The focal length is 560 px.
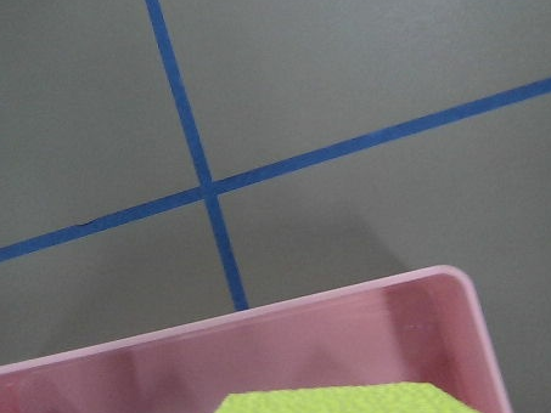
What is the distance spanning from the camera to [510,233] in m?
0.371

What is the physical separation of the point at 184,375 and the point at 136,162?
0.158m

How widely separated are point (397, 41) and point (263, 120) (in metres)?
0.111

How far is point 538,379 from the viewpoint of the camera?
35.9cm

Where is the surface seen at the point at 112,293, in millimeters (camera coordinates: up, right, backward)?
(-63, -118, -411)

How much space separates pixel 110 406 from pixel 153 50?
0.262 m

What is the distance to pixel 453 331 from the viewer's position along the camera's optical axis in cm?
34.8

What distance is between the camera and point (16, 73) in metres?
0.444

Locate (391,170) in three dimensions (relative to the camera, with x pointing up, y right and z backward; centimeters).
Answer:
(2.5, 8.0, -38.8)

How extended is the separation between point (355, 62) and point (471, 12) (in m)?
0.088

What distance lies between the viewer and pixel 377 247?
38.4 centimetres

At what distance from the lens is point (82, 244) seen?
0.419 m

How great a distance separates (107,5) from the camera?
43.8 centimetres

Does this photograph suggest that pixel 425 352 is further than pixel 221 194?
No

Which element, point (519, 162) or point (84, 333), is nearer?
point (519, 162)

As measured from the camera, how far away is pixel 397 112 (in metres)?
0.392

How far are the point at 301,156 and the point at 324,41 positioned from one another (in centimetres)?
8.6

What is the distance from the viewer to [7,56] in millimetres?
447

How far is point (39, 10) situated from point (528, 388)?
45.2 cm

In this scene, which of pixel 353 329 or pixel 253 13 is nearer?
pixel 353 329

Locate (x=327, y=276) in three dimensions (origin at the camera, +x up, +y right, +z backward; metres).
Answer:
(-0.048, 0.036, -0.387)
